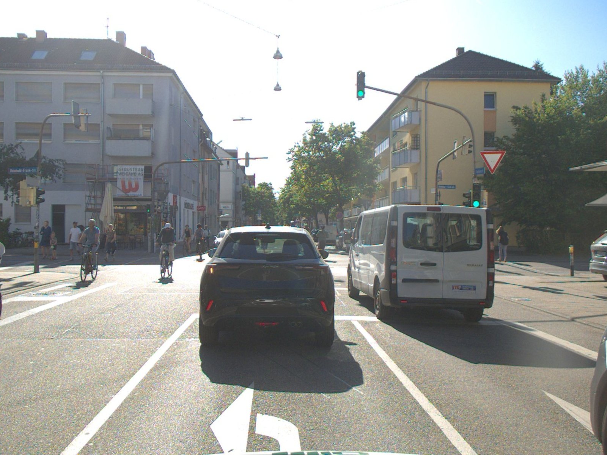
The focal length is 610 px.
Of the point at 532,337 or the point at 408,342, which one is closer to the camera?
the point at 408,342

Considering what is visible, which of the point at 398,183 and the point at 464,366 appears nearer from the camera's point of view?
the point at 464,366

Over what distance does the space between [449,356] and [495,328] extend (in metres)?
2.58

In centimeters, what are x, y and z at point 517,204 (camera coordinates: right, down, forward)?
(1362, -139, 3932)

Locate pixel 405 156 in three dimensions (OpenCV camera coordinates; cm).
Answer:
(765, -506, 4605)

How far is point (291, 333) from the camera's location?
8742 millimetres

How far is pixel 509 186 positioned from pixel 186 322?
3980 cm

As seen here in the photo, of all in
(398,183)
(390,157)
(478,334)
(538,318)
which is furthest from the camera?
(390,157)

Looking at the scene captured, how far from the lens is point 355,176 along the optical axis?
170 feet

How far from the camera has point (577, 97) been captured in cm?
4716

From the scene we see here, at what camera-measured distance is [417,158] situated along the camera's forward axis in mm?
45688

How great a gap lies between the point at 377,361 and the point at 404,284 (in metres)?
3.04

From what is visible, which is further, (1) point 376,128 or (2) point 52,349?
(1) point 376,128

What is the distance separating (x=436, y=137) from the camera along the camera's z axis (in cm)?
4536

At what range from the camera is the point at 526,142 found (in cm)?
3956

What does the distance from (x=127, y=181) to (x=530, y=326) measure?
3558cm

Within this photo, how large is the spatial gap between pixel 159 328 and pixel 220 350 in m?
2.11

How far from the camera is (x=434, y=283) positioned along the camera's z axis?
1000 centimetres

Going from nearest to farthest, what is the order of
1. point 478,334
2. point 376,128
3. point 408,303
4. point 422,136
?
point 478,334
point 408,303
point 422,136
point 376,128

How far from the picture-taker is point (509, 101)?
45.5m

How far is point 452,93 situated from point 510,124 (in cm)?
484

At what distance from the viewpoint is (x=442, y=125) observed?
149 ft

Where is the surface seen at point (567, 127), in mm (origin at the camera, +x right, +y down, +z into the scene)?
(15823, -5729, 37153)
